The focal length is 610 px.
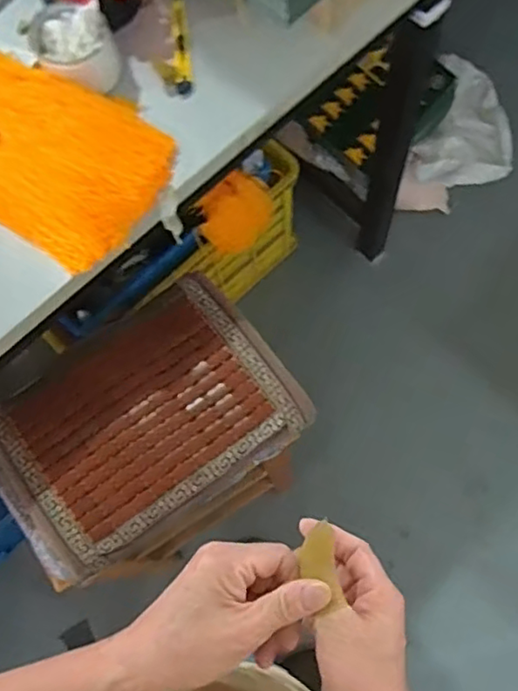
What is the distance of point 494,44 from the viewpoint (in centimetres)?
195.3

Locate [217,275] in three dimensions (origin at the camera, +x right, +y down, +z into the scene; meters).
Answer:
(-0.081, -0.136, 1.268)

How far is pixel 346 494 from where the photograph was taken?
4.395ft

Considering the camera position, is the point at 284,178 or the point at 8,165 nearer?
the point at 8,165

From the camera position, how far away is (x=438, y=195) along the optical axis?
4.846ft

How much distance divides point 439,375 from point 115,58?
91.4cm

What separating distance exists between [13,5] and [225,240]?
527 mm

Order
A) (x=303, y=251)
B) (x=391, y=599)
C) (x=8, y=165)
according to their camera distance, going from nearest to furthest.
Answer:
(x=391, y=599) < (x=8, y=165) < (x=303, y=251)

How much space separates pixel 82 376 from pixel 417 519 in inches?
33.56

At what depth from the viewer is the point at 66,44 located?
0.689m

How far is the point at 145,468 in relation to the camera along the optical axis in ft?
2.403

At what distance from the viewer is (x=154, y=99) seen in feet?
2.403

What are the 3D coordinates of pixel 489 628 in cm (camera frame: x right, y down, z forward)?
(51.0, 62.7, 126.2)

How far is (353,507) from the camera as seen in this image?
4.384 feet

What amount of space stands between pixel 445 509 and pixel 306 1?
3.370 ft

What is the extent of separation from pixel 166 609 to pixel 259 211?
96.6 centimetres

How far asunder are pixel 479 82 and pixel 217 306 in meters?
1.056

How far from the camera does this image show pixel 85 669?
33.1 cm

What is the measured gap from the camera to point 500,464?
1309mm

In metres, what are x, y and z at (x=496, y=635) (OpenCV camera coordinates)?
(0.525, 0.641, 1.257)

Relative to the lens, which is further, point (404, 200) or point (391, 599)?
point (404, 200)

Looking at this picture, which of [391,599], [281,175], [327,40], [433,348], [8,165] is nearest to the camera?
[391,599]
